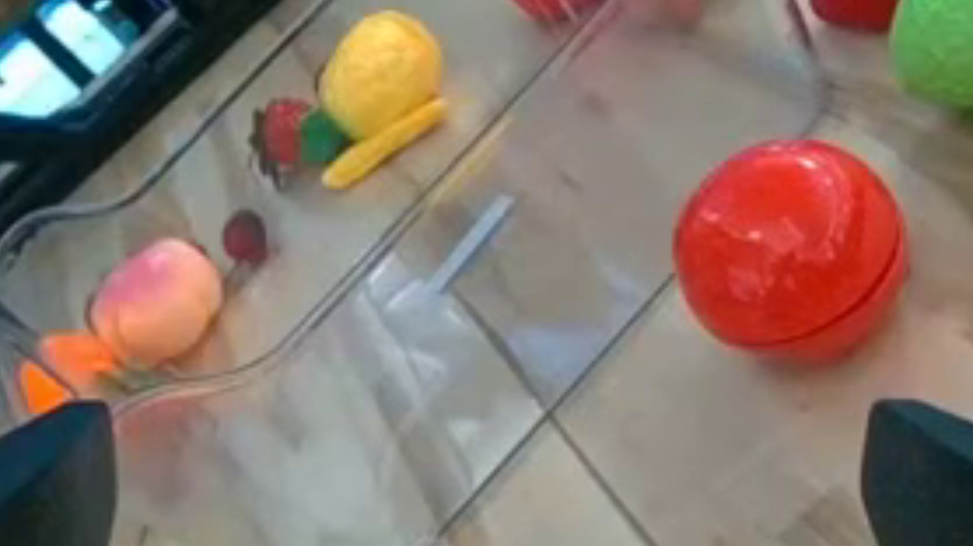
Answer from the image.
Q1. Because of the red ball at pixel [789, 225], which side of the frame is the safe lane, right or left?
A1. left

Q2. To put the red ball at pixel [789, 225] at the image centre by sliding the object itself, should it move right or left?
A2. left

